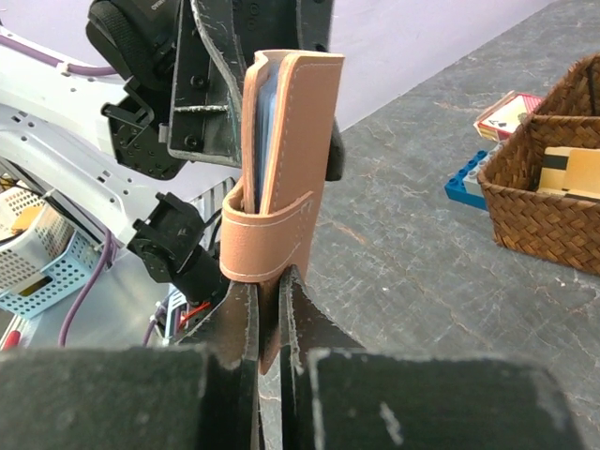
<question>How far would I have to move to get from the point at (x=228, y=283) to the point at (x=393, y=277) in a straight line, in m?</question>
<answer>0.228</answer>
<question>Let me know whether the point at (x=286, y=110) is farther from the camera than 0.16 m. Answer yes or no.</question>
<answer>no</answer>
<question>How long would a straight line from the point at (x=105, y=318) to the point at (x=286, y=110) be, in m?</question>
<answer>0.671</answer>
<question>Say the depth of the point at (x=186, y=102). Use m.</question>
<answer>0.202</answer>
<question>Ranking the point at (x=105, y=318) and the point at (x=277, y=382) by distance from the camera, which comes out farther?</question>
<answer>point at (x=105, y=318)</answer>
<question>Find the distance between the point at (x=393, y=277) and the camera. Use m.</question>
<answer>0.427</answer>
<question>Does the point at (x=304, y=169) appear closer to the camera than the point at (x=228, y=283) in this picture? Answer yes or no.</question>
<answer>yes</answer>
